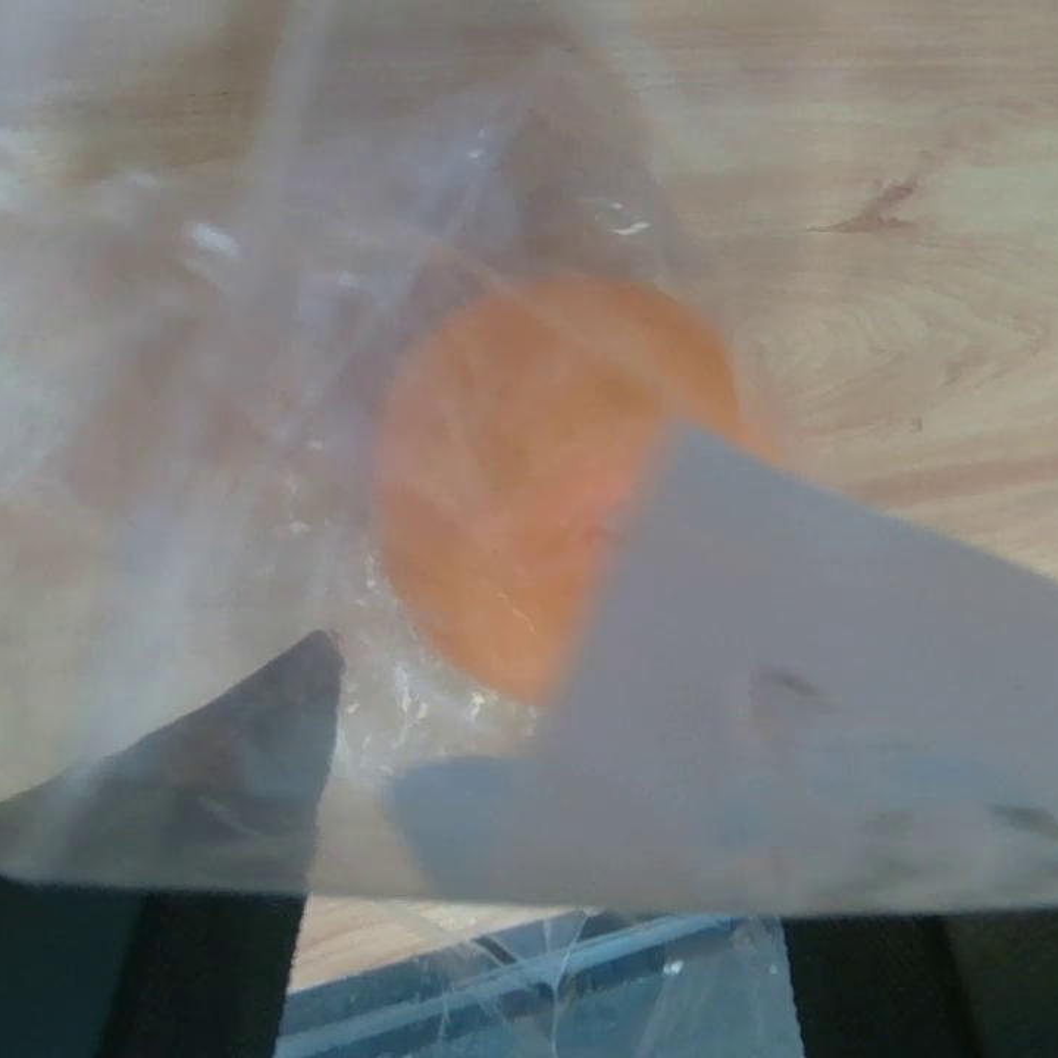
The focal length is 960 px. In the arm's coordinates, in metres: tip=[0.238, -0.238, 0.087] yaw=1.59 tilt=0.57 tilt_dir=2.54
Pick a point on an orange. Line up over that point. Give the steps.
Orange: at (545, 384)
Going straight down, the gripper lands at: (426, 488)
Offset right in the picture: about 0.028 m
Offset up in the picture: about 0.021 m
Picture right, in the arm's axes = (cos(yaw), sin(yaw)) = (cos(1.59), sin(1.59)) = (-0.019, 1.000)
Picture up, in the arm's axes = (-sin(yaw), cos(yaw)) = (-1.000, -0.019)
Move = offset right * picture right + offset up * picture up = 0.028 * (-0.019, 1.000) + 0.021 * (-1.000, -0.019) = (-0.022, 0.028) m
New position = tip + move = (0.238, -0.238) + (-0.022, 0.028) = (0.216, -0.210) m
Distance to move = sqrt((-0.022)^2 + 0.028^2) = 0.036 m
Lined up to begin with (within 0.02 m)? 0.036 >= 0.02, so no
